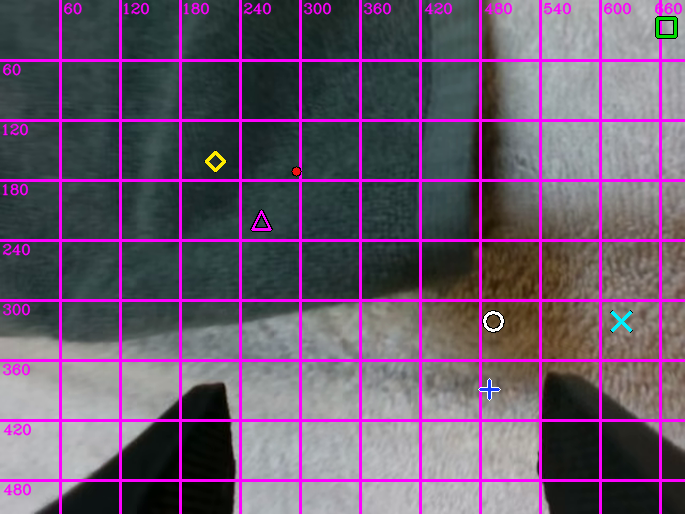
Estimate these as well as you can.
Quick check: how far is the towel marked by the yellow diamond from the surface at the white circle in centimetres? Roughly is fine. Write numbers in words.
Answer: Ten centimetres.
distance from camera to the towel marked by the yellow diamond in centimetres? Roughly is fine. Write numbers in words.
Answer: Twenty-one centimetres.
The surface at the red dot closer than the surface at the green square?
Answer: No.
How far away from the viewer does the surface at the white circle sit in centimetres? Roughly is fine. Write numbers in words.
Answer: Nineteen centimetres.
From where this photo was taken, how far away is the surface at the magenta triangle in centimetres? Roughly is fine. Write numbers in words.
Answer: Twenty centimetres.
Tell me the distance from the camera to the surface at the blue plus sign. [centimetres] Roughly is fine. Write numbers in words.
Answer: Nineteen centimetres.
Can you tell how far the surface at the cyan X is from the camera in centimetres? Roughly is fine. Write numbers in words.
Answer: Eighteen centimetres.
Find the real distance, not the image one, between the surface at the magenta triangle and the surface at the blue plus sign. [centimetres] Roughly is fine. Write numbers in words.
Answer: Nine centimetres.
